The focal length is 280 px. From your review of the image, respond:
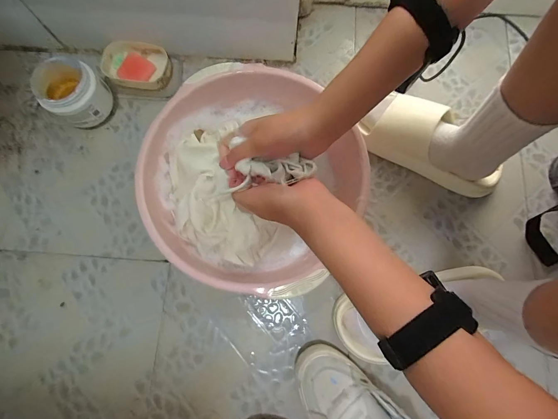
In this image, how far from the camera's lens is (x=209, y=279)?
348 mm

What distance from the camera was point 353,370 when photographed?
0.409 metres

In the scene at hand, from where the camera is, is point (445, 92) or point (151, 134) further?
point (445, 92)

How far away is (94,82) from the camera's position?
1.535 ft

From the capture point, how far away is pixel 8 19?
49.9 centimetres

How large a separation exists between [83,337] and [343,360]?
0.407 m

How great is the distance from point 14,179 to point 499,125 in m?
0.767

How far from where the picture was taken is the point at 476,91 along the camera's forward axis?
21.51 inches

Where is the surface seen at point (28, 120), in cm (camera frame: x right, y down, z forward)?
(-48.0, -17.0, 54.5)

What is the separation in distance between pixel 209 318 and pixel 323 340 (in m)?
0.186

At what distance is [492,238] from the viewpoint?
1.599 ft

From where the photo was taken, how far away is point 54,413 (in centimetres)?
43.0

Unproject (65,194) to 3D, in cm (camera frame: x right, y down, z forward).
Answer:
(-38.3, -2.6, 50.8)

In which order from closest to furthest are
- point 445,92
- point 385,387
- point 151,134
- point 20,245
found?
point 151,134 → point 385,387 → point 20,245 → point 445,92

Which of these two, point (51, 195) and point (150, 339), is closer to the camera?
point (150, 339)

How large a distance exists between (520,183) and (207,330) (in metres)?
0.598

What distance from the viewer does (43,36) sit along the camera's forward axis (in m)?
0.532

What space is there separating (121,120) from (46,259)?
0.909 feet

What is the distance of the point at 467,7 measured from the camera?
0.260 m

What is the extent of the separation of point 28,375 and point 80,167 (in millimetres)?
345

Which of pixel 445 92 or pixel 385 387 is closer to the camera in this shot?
pixel 385 387

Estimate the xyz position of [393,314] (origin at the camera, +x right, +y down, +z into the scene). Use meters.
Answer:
(0.085, 0.078, 0.211)

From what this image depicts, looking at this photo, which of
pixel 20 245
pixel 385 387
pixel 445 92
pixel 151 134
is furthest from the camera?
pixel 445 92
